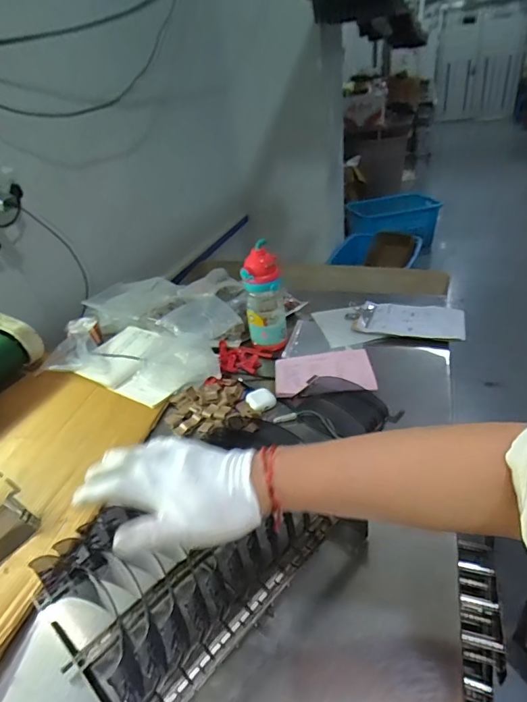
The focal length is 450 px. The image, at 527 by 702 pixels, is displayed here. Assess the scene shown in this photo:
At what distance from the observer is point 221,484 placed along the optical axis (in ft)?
1.200

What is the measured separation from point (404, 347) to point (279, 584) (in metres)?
0.536

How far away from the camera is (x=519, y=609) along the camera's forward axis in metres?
1.068

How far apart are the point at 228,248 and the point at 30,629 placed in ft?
4.899

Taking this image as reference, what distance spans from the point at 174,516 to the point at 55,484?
15.31 inches

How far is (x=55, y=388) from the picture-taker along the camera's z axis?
2.735 feet

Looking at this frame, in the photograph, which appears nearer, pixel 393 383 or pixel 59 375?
pixel 393 383

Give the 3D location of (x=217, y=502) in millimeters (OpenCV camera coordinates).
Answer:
(-37, 121, 354)

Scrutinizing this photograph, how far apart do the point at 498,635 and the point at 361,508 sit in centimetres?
92.6

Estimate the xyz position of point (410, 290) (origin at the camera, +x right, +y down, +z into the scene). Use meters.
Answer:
(0.592, -0.244, 1.795)

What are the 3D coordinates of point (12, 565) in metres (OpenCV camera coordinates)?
(-0.305, 0.262, 0.542)

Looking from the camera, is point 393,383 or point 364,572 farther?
point 393,383

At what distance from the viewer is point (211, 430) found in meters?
0.716

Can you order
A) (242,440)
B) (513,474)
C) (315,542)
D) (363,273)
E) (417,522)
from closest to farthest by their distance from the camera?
(513,474) → (417,522) → (315,542) → (242,440) → (363,273)

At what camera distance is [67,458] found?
27.57 inches

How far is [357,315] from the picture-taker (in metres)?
0.961

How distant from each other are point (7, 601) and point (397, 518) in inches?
17.52

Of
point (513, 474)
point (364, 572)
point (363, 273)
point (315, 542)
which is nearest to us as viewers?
point (513, 474)

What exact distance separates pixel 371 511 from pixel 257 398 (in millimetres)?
392

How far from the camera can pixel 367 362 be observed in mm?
815

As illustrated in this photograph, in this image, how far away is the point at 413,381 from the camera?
76.5 cm

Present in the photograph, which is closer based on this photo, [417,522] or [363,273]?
[417,522]

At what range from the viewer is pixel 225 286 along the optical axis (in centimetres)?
100.9
